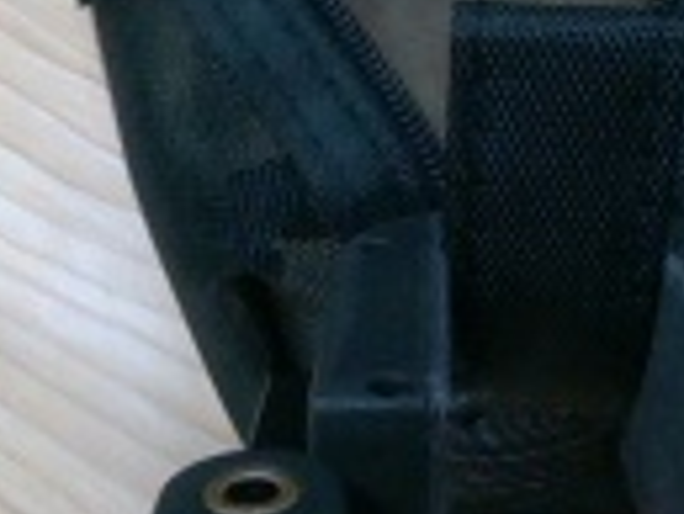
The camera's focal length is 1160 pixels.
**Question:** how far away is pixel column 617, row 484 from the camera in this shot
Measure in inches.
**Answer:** 4.9 inches

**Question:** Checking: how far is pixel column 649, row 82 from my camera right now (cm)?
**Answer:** 8.7 centimeters

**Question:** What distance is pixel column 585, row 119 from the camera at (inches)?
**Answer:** 3.5 inches

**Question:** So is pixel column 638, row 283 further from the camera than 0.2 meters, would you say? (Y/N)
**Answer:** N

